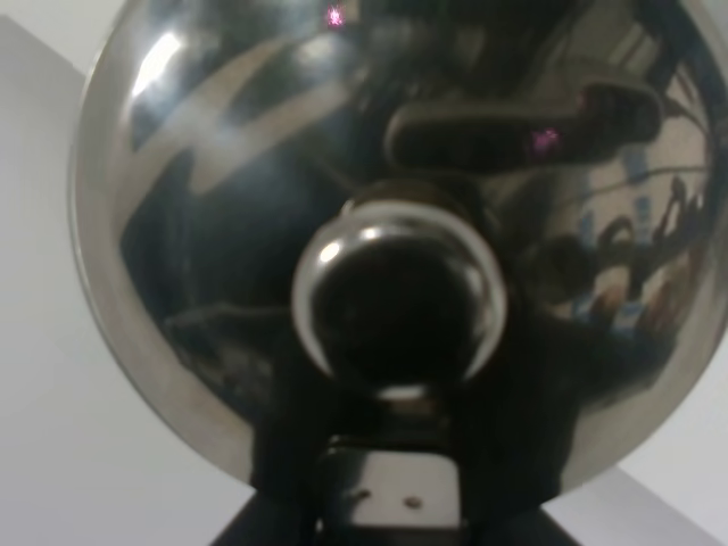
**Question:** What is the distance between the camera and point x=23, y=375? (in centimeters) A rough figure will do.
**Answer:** I'd say 41 cm.

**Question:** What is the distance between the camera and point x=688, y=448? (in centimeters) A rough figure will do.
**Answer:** I'd say 40 cm.

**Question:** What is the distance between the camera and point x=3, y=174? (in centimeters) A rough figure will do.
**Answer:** I'd say 43 cm.

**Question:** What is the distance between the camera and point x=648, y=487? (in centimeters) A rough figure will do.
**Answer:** I'd say 47 cm.

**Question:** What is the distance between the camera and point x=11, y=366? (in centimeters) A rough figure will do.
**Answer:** I'd say 41 cm.

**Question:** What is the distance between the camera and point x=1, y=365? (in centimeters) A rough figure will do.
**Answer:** I'd say 41 cm.

